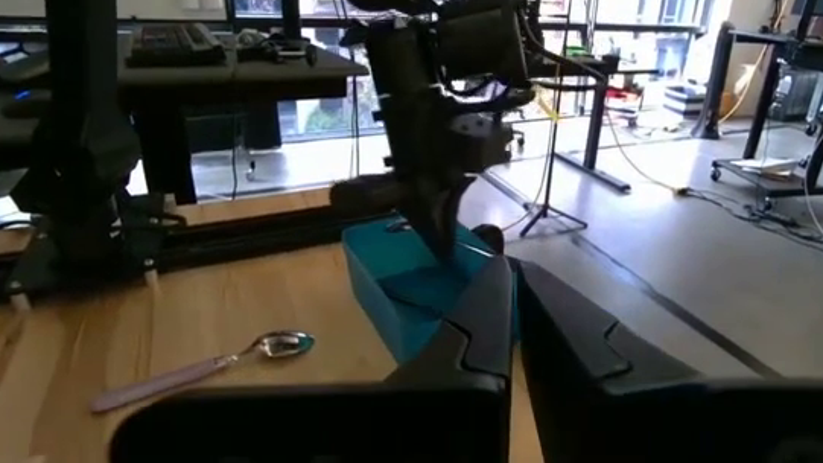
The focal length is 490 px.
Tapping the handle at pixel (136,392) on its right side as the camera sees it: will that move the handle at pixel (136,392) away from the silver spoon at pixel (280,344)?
yes
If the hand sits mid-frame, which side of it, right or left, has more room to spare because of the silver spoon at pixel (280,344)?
right
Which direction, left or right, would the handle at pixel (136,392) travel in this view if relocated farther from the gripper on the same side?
left
